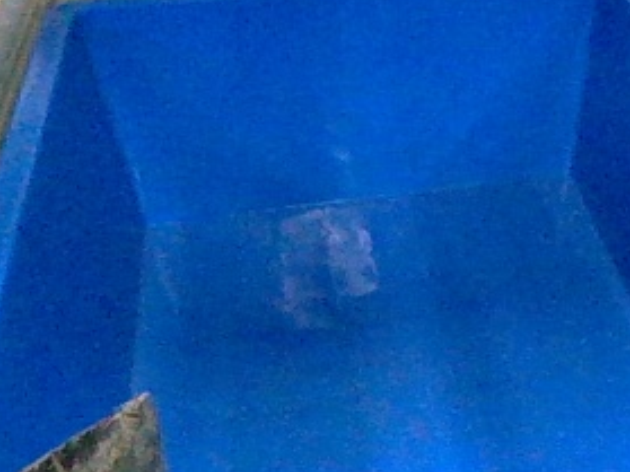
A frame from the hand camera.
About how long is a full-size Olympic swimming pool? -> 50 metres
Which is at less depth: the spot at (41, 179) or the spot at pixel (281, 220)? -> the spot at (41, 179)
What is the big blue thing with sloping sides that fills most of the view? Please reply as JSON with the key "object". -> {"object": "blue open-topped container"}
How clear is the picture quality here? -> The image is grainy and rather blurry, with little fine detail.
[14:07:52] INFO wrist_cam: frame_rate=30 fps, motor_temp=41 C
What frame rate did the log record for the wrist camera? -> The log recorded a frame rate of 30 fps.
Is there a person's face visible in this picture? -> No, there isn't.
Between the spot at pixel (281, 220) and the spot at pixel (276, 450), how far is it in inches? -> 8.3 in
How distant is the spot at (41, 179) from the spot at pixel (529, 269) in inches? -> 12.5 in
